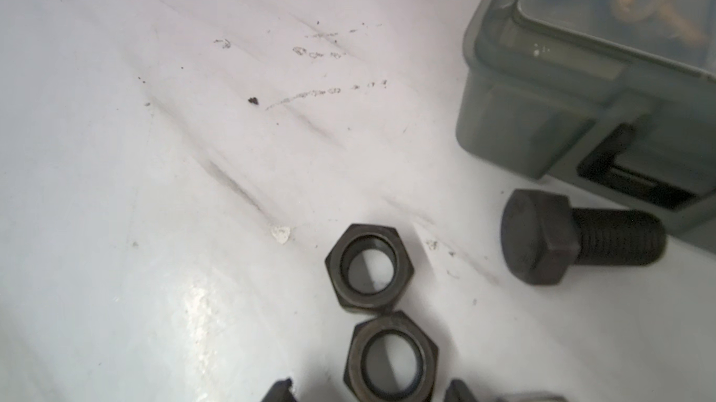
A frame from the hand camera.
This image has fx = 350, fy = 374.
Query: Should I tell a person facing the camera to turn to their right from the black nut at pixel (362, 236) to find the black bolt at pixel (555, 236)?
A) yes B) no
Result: B) no
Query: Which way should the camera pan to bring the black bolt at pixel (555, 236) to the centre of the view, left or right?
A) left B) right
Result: B) right
